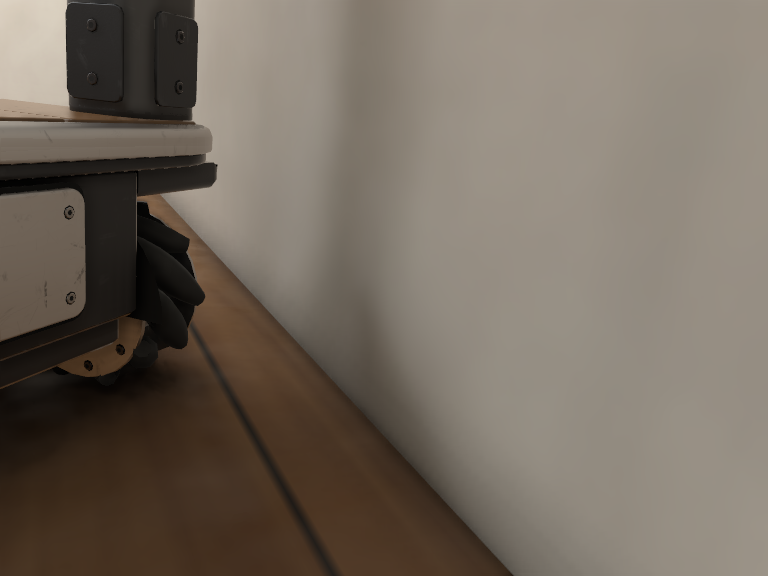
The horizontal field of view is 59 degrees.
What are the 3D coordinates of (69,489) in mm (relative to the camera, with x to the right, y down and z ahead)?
(-125, 80, 271)

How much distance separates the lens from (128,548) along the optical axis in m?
0.24

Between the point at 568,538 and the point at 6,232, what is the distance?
0.703 feet

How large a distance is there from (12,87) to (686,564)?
305.2cm

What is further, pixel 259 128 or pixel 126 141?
pixel 259 128

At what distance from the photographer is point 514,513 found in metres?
0.24

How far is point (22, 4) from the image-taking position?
8.581 feet

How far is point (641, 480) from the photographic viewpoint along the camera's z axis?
19.0 cm

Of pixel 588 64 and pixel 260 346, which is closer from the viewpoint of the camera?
pixel 588 64

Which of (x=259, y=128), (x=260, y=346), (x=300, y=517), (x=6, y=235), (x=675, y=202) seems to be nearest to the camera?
(x=675, y=202)

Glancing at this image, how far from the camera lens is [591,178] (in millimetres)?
205

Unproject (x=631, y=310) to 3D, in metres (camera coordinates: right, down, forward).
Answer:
(0.069, 0.006, 0.192)

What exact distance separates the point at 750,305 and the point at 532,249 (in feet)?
0.27

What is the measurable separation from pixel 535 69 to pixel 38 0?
2961mm

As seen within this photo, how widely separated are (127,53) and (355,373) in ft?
0.64

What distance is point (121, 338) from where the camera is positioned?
0.35m

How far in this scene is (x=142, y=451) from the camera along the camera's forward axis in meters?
0.30

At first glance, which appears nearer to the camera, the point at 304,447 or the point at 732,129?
the point at 732,129

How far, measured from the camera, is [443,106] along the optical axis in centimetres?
28.0

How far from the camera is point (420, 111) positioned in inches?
11.73

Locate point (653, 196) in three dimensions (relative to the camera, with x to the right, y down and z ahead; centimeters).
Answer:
(7.2, -2.5, 18.4)

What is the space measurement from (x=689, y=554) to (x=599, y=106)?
0.12m

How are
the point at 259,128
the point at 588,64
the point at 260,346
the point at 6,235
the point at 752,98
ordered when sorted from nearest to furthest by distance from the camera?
the point at 752,98
the point at 588,64
the point at 6,235
the point at 260,346
the point at 259,128
